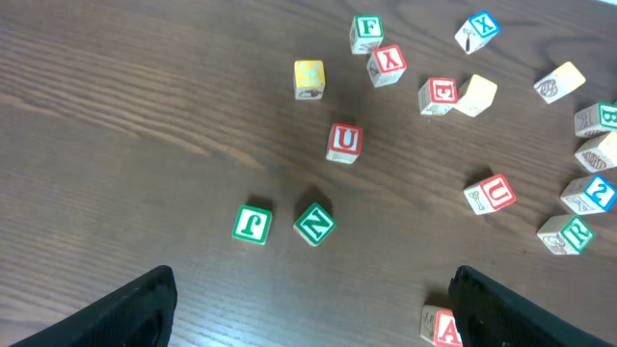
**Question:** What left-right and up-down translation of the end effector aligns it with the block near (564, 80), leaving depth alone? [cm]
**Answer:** 29.0 centimeters right, 1.3 centimeters up

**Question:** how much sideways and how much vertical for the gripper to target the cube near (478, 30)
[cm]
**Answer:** 19.5 centimeters right, 6.3 centimeters up

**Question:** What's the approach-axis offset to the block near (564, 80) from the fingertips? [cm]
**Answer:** around 29.5 centimeters

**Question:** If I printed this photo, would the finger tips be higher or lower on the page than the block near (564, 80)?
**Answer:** lower

